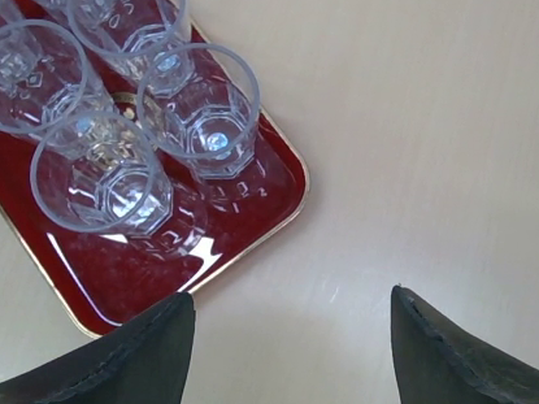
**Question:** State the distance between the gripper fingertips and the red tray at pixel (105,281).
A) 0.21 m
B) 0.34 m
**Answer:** A

